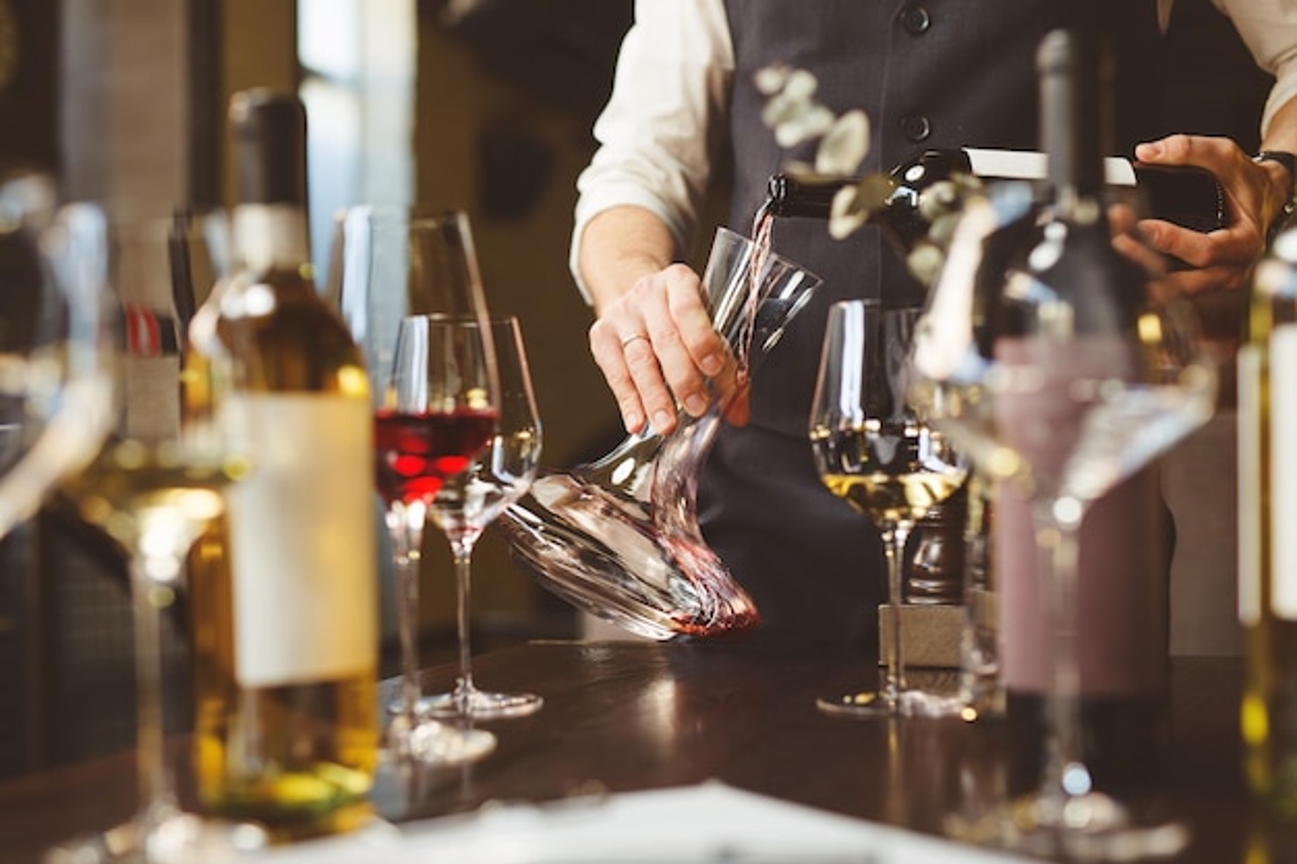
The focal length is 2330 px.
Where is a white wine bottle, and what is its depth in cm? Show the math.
Position in the image: (284, 521)
Endpoints: (278, 98), (291, 838)
Apparent span = sqrt((291 - 278)**2 + (838 - 98)**2) = 740 px
True span ~ 29.1 cm
Depth = focal length * true span / apparent span = 2330 * 29.1 / 740 = 91.6 cm
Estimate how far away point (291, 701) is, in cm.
90.8
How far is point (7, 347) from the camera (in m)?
0.89
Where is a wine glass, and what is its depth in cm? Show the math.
Position in the image: (1059, 444)
Endpoints: (1047, 214), (1078, 854)
Apparent span = sqrt((1078 - 1047)**2 + (854 - 214)**2) = 641 px
True span ~ 24.5 cm
Depth = focal length * true span / apparent span = 2330 * 24.5 / 641 = 89.1 cm
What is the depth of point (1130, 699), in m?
0.93
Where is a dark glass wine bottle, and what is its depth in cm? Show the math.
Position in the image: (1111, 519)
Endpoints: (1068, 40), (1099, 786)
Apparent span = sqrt((1099 - 1068)**2 + (786 - 40)**2) = 747 px
True span ~ 29.7 cm
Depth = focal length * true span / apparent span = 2330 * 29.7 / 747 = 92.6 cm
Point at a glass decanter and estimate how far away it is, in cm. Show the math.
Position in the image: (653, 485)
Endpoints: (595, 614), (769, 253)
Apparent span = sqrt((769 - 595)**2 + (614 - 253)**2) = 401 px
True span ~ 21.5 cm
Depth = focal length * true span / apparent span = 2330 * 21.5 / 401 = 124.9 cm
